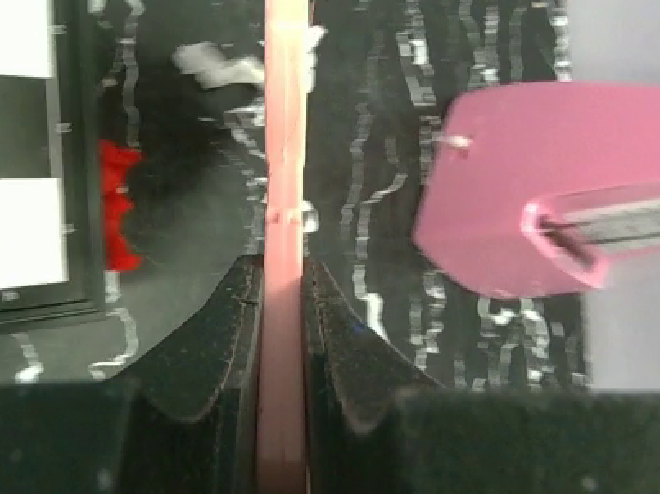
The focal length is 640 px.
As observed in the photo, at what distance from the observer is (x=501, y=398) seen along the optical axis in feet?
0.12

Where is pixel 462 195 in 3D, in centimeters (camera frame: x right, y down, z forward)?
(7.1, -2.8, 34.7)

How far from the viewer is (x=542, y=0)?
0.46m

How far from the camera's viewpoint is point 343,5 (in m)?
0.33

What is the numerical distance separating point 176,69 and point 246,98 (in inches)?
1.46

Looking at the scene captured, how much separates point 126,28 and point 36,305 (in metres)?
0.12

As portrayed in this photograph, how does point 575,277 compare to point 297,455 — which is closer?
point 297,455

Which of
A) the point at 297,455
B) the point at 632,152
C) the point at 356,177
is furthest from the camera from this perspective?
the point at 356,177

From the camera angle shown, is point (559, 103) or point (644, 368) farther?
point (644, 368)

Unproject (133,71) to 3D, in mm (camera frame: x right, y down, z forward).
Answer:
(-81, -73, 256)

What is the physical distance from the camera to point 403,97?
0.36 m

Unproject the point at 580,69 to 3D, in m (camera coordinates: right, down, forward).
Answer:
(0.192, -0.136, 0.492)

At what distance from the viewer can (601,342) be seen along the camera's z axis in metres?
0.48

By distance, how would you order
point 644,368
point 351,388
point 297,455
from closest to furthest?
1. point 351,388
2. point 297,455
3. point 644,368

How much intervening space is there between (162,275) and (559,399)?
0.24 meters

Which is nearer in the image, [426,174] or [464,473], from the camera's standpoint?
[464,473]

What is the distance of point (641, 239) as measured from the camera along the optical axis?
31.8cm

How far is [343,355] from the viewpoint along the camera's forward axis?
0.09 meters

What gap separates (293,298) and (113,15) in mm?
183

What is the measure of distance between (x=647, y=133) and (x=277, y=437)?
256 mm

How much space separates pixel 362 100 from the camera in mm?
339

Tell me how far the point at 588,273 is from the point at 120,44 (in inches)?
10.31

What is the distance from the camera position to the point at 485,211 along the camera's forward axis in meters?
0.33
